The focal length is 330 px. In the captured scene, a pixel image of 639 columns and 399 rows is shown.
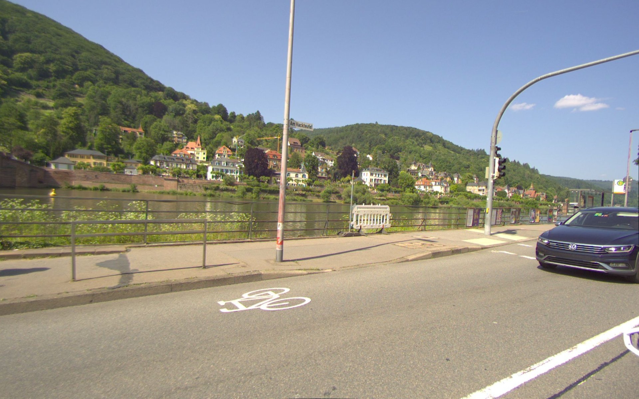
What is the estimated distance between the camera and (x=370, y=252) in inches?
336

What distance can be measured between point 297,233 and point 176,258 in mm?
4496

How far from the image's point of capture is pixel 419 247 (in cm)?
916

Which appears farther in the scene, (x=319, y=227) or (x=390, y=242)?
(x=319, y=227)

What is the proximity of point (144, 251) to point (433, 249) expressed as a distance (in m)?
7.23

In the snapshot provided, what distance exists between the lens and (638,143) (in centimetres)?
4659

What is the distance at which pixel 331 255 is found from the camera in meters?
8.04

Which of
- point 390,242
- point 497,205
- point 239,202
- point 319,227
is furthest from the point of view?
point 497,205

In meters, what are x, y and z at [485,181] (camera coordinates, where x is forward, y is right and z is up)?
(14.30, 7.15, 0.87)

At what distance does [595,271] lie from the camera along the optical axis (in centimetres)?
727

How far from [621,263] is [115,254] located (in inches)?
410

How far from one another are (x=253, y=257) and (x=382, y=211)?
668cm

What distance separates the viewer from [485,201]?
1426 centimetres

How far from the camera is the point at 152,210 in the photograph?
8.06m

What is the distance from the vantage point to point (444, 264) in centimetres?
782

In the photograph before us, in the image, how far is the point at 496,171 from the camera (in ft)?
45.5

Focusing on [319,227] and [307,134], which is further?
[319,227]

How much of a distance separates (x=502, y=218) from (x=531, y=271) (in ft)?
44.9

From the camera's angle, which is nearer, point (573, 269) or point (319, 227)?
point (573, 269)

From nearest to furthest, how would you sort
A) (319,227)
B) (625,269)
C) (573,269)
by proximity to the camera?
1. (625,269)
2. (573,269)
3. (319,227)

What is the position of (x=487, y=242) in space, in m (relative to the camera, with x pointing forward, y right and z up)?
(11.55, 5.82, -1.39)

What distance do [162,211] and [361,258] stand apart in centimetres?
507

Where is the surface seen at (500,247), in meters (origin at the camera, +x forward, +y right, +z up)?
(10.94, 5.95, -1.46)
